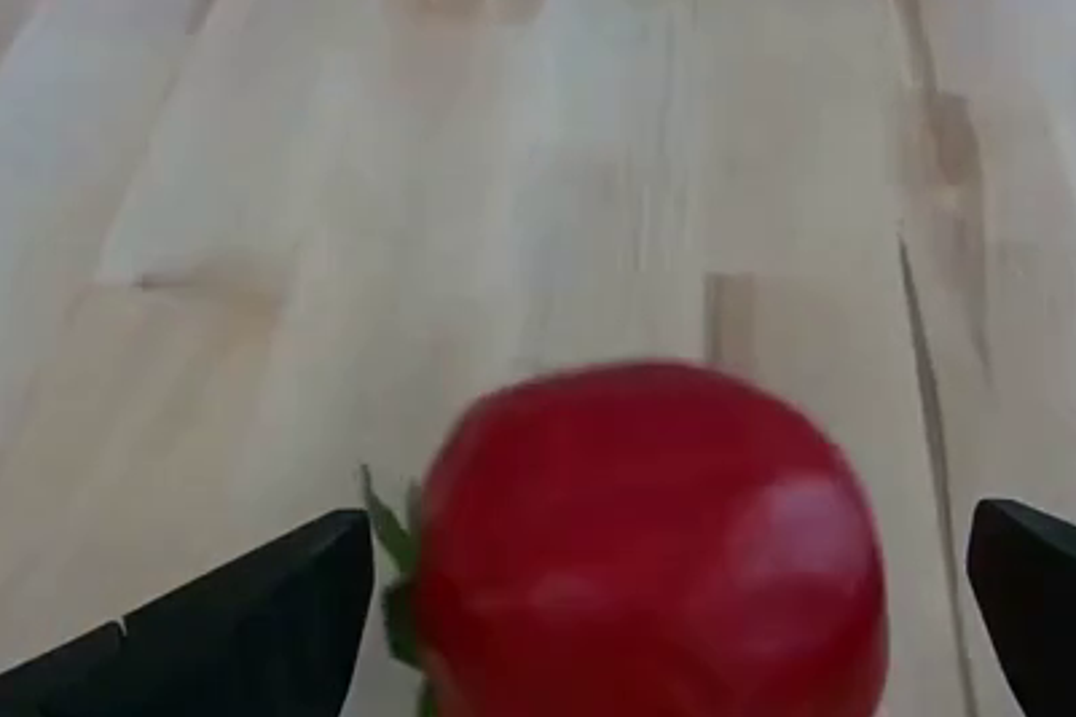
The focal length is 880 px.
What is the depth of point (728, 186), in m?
0.203
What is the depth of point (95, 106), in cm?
21.0
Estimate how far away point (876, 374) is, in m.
0.177
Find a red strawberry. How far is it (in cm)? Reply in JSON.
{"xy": [642, 618], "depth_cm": 8.8}
